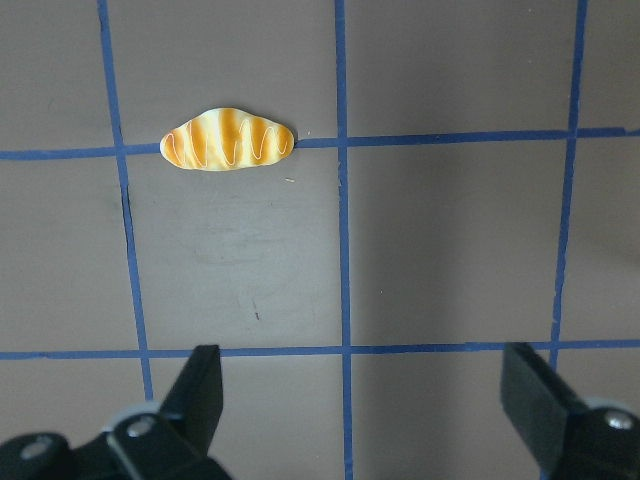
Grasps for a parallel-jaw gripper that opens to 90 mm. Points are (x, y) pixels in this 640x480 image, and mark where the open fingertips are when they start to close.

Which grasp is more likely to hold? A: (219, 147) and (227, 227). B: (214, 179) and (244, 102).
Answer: B

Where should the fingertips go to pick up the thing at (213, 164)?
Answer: [[221, 98], [236, 178]]

